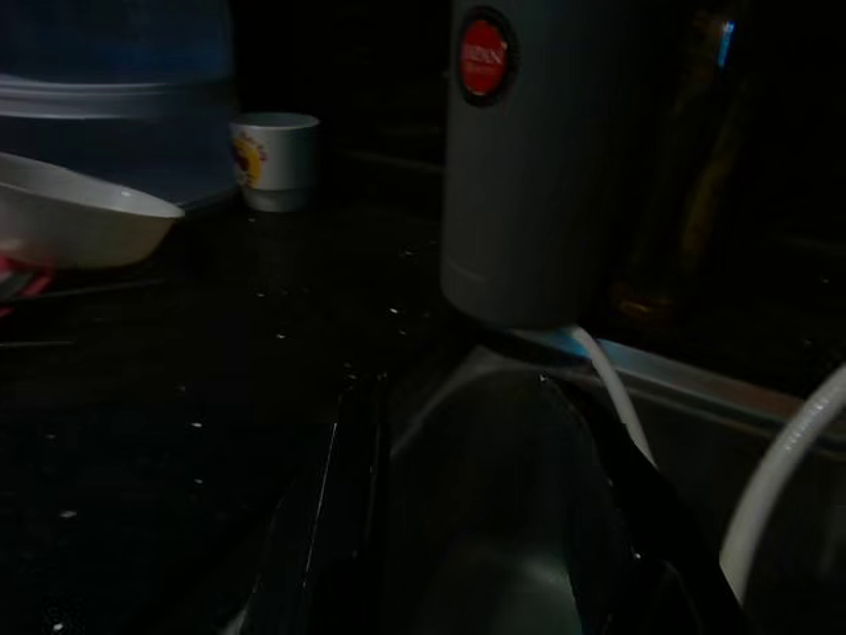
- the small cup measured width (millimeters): 73
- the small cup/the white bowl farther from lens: small cup
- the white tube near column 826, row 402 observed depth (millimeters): 211
